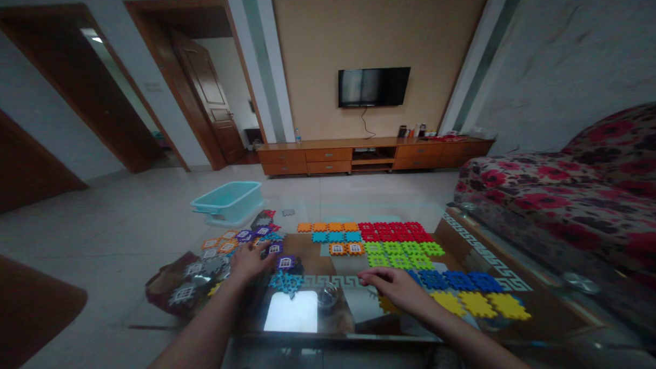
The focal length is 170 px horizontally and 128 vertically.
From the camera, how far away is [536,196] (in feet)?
2.748

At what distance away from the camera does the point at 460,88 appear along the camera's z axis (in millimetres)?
1789

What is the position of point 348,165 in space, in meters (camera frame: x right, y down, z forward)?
(0.230, -0.286, 1.951)

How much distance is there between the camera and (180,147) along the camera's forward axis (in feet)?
7.264

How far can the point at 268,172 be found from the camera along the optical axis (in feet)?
6.969

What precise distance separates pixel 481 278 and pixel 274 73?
2305mm

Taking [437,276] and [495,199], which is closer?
[437,276]

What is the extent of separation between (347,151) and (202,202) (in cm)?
150.1

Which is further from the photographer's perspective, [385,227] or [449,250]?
[449,250]

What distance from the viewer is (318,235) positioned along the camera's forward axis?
0.570m

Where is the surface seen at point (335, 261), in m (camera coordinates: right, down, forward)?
(0.030, 0.417, 0.678)

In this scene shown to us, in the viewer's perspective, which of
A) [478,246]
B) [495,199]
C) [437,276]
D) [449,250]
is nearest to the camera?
[437,276]

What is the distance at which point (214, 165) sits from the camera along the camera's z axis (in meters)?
2.587

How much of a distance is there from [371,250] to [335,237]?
122 millimetres

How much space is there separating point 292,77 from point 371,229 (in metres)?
2.049

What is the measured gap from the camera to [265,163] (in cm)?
204.0

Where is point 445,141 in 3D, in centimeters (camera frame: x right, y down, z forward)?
(128.5, -62.5, 188.2)

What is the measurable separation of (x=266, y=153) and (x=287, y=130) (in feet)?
1.449

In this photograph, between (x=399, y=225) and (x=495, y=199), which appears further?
(x=495, y=199)

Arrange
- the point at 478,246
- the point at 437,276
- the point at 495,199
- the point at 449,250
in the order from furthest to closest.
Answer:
the point at 495,199, the point at 449,250, the point at 478,246, the point at 437,276

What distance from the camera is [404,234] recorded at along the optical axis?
1.876 feet

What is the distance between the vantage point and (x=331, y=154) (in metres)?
1.859

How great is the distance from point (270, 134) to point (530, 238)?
8.059 ft
